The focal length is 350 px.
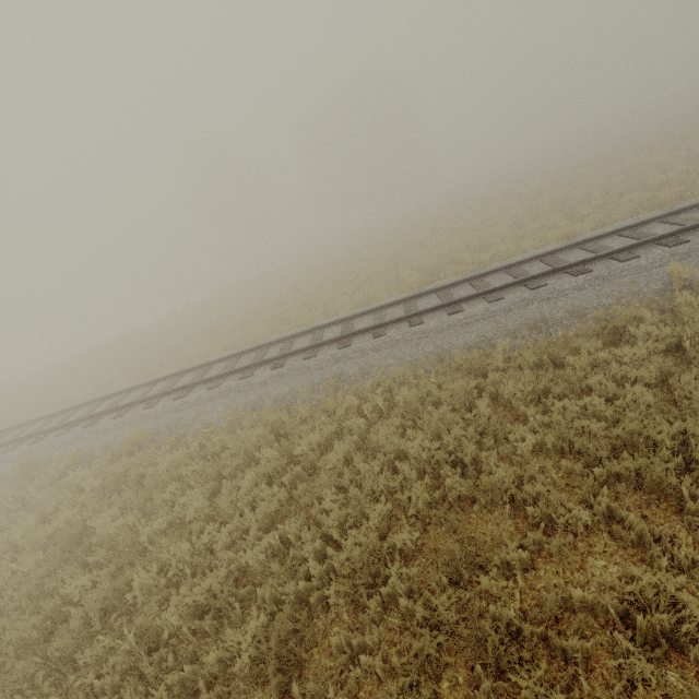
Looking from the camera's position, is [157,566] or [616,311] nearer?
[157,566]

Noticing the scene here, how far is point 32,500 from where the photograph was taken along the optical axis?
9.31m

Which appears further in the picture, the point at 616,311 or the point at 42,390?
the point at 42,390

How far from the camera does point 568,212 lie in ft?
50.6

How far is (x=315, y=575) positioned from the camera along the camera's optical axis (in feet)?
15.4

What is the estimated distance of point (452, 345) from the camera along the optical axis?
8.44 metres

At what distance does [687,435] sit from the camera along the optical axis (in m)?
4.41

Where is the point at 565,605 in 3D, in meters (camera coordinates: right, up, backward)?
(2.29, -2.72, -3.71)

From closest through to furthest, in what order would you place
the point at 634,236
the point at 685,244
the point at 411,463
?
the point at 411,463, the point at 685,244, the point at 634,236

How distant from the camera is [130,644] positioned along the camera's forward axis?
4609 millimetres

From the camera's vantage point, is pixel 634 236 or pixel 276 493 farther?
pixel 634 236

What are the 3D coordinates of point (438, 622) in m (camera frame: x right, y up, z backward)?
(1.01, -3.11, -3.98)

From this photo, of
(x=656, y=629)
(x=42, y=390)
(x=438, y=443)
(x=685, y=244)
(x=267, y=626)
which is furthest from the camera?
(x=42, y=390)

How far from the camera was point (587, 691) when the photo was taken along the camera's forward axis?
3.12 m

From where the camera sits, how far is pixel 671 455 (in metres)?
4.31

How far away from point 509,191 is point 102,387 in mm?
28900

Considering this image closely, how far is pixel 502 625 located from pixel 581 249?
33.9 feet

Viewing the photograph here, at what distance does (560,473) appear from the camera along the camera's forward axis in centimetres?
506

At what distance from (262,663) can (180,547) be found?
2550 mm
